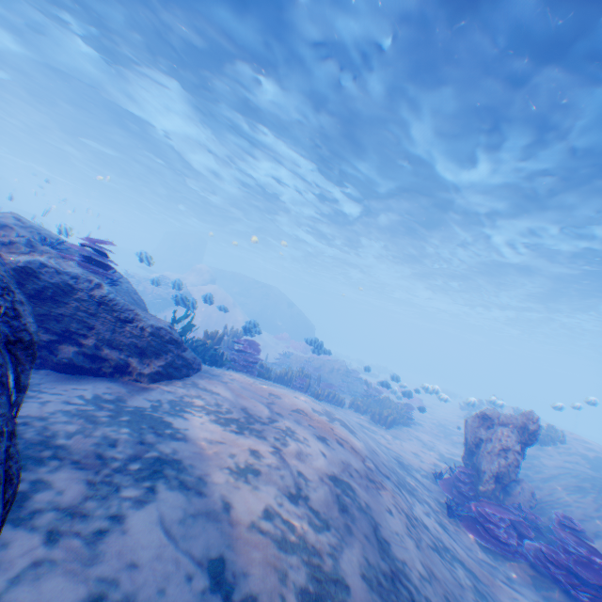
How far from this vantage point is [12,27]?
14742 mm

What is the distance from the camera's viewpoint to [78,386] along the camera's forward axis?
4.55m

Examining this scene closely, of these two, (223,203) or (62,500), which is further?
(223,203)

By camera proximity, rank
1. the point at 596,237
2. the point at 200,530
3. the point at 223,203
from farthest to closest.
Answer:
the point at 223,203, the point at 596,237, the point at 200,530

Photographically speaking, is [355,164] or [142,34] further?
[355,164]

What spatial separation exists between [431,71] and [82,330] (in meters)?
12.5

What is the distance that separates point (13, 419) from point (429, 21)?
12.3m

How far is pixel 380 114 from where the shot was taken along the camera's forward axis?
12656 mm

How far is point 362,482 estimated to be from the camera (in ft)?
15.8

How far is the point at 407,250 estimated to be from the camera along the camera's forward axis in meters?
28.0

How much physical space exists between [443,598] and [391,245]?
87.1 ft

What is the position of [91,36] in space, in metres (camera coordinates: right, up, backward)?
(-9.44, 11.94, -13.57)

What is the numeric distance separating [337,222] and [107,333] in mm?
23656

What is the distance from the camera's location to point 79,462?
2.87 metres

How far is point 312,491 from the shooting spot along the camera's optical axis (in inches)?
148

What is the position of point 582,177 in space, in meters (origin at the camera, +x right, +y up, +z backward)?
(11.71, 5.14, -12.51)

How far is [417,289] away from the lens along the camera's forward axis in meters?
42.3

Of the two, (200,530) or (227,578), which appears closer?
(227,578)

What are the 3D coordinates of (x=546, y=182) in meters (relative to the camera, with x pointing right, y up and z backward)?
(10.96, 5.32, -13.46)

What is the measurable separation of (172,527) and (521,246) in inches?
960

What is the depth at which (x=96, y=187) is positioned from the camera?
144 feet

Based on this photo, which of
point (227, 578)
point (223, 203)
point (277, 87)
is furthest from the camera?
point (223, 203)

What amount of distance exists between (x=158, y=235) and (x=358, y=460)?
81167 mm
